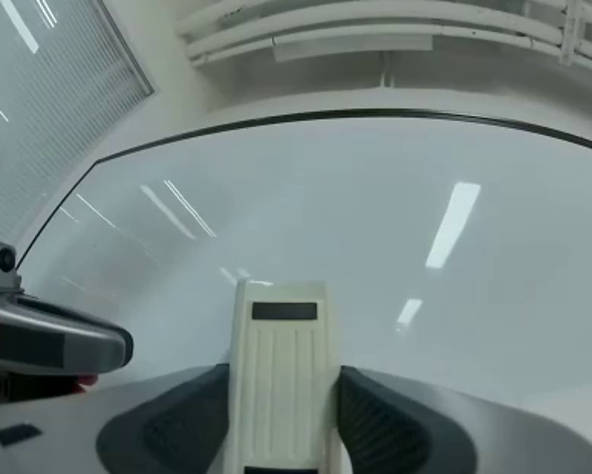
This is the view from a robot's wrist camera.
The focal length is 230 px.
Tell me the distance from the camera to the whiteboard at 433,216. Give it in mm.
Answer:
178 mm
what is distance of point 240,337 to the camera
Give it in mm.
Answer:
97 mm
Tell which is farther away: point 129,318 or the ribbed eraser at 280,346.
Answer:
point 129,318
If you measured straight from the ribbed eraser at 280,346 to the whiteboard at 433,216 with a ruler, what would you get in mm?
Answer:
160 mm
